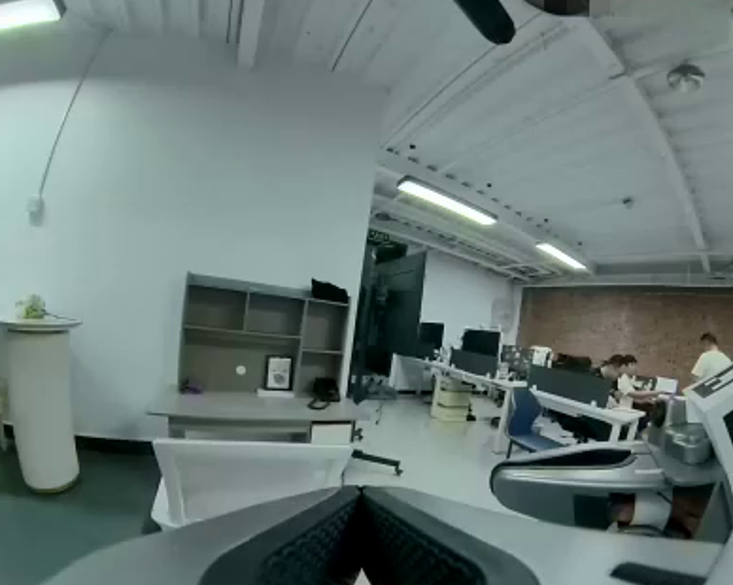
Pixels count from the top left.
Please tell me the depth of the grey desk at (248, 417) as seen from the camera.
1.1 metres
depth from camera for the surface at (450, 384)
3.8 metres
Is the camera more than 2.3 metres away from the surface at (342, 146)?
no
